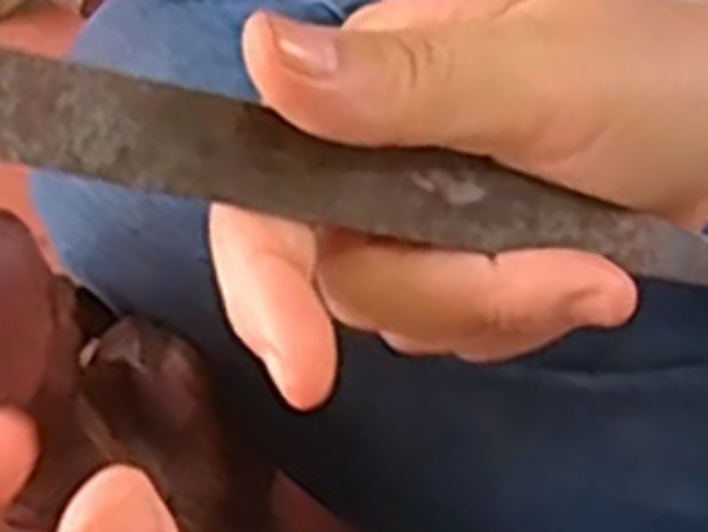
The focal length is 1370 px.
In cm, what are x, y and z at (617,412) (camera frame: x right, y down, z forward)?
(6.7, 3.7, 35.2)

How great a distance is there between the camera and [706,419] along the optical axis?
35.9 centimetres

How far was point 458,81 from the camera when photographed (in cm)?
22.9

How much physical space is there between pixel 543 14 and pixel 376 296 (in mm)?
58

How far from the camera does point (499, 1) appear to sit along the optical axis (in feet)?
0.801

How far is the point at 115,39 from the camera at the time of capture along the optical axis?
1.145 ft

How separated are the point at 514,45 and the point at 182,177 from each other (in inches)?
2.42

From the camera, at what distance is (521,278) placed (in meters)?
0.242

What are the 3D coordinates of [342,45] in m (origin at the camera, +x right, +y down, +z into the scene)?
(-0.002, -0.037, 0.226)

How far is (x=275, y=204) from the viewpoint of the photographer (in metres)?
0.233

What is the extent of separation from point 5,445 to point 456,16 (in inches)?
4.20

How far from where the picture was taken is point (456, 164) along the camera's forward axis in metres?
0.245

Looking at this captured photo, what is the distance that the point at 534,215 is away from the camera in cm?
24.9

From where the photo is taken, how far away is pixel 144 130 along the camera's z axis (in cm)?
22.7

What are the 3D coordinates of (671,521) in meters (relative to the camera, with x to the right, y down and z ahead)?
(0.085, 0.068, 0.371)
